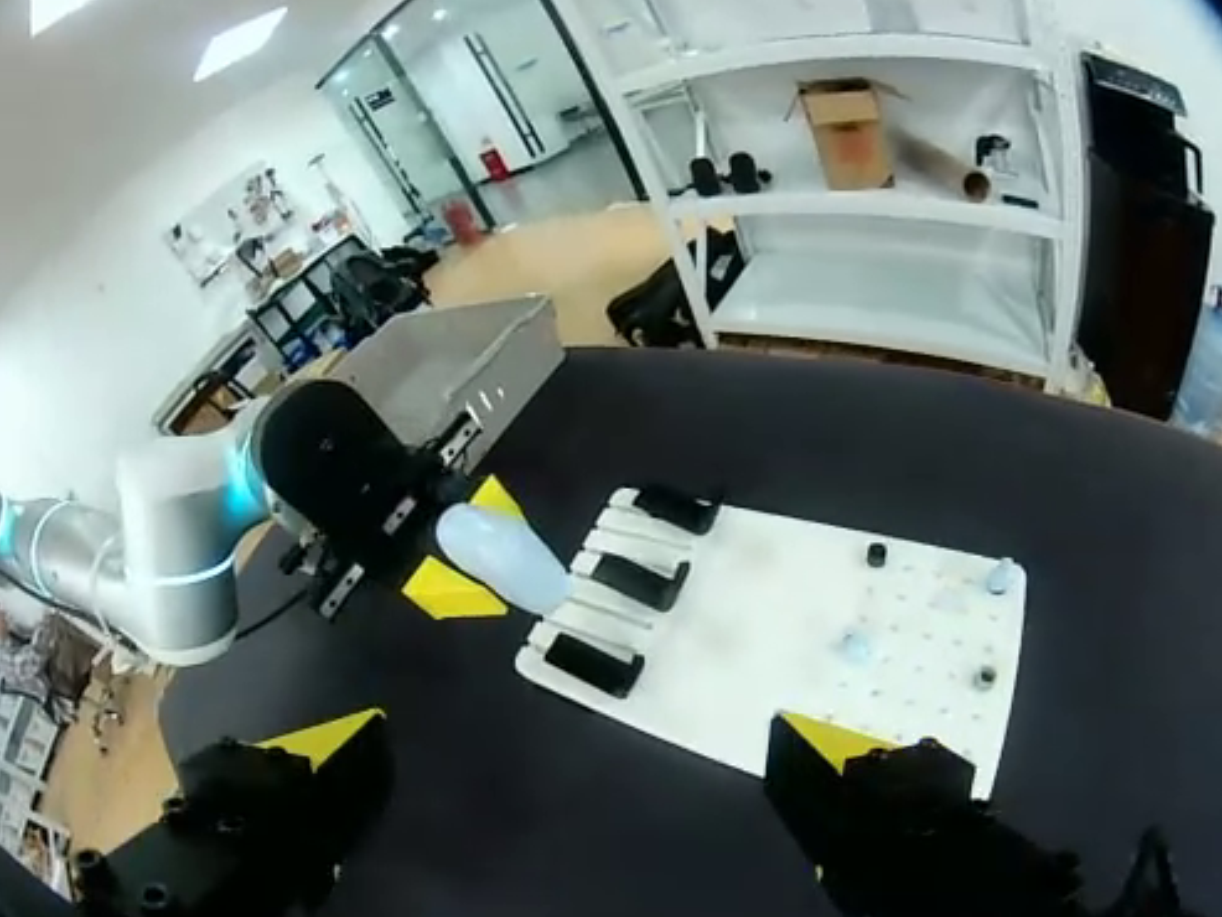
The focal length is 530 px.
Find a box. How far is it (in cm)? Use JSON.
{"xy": [412, 358], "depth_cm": 71.9}
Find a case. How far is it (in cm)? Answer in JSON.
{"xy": [496, 551], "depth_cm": 18.9}
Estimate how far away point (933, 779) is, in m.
0.065
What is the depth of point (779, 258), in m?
1.647
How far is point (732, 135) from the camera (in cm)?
130.0
